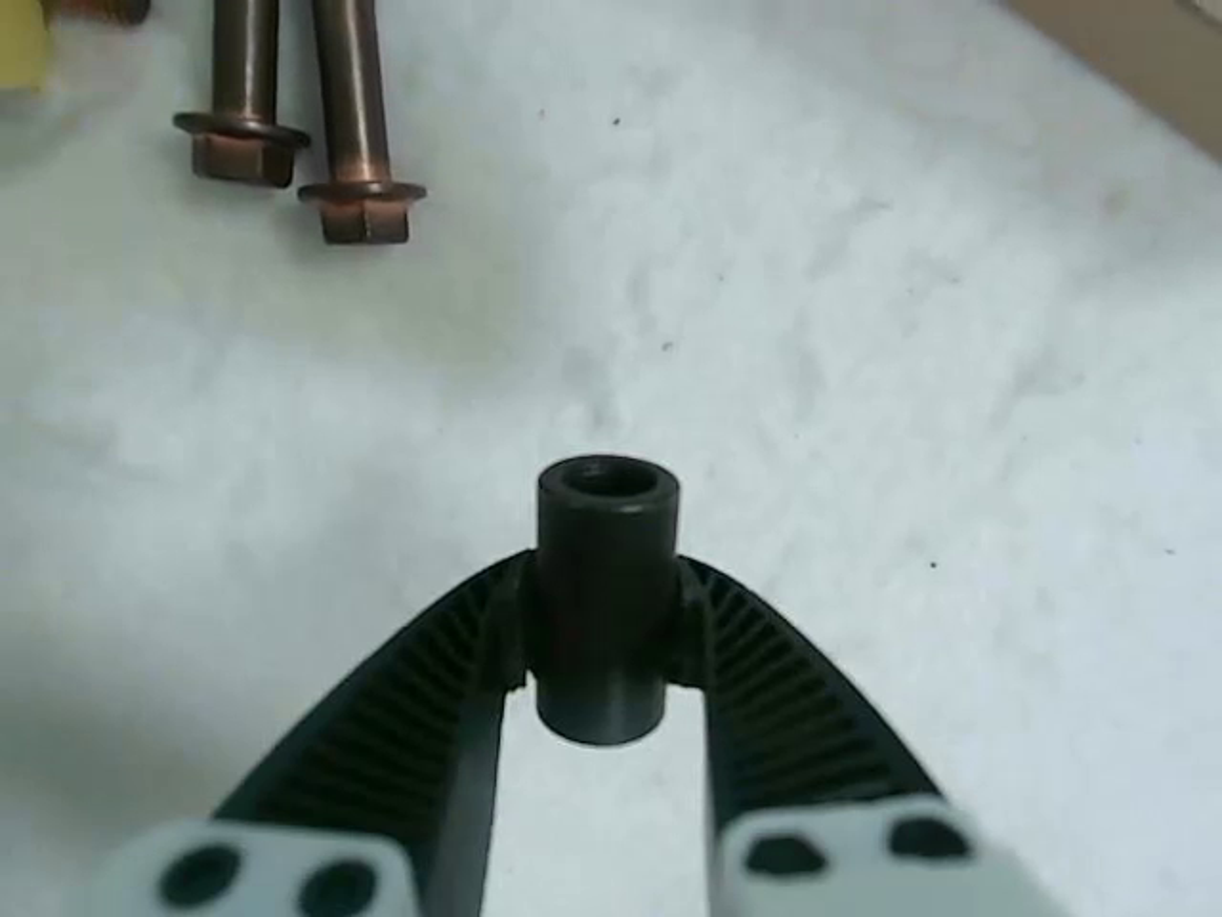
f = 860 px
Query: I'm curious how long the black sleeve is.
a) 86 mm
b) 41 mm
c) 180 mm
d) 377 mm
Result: b) 41 mm
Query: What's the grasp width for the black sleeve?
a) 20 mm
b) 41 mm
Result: a) 20 mm
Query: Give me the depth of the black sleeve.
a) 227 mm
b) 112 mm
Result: b) 112 mm
